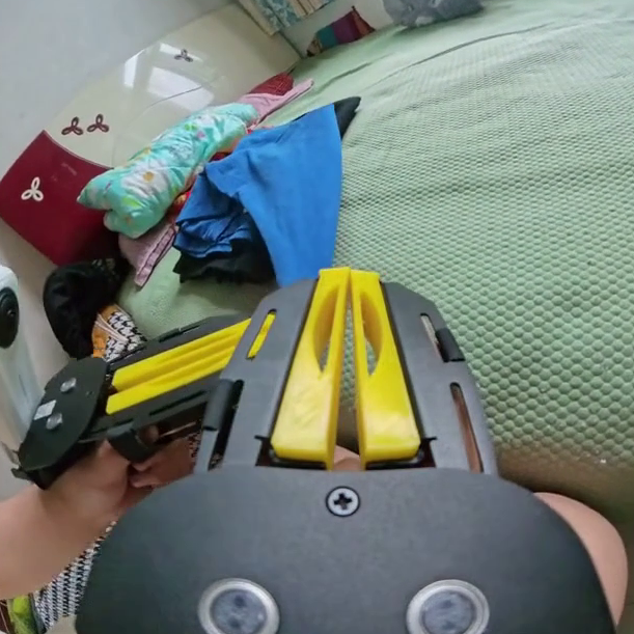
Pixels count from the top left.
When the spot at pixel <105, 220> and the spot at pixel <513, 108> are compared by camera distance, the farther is the spot at pixel <105, 220>.
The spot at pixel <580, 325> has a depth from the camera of 4.7in.
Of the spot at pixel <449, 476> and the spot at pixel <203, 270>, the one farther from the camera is the spot at pixel <203, 270>.
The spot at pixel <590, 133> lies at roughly 5.6in from the camera.
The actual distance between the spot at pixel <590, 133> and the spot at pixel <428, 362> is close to 10.8in.
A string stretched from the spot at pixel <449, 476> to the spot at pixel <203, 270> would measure 15.8in.
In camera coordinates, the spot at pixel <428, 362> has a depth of 3.0in.
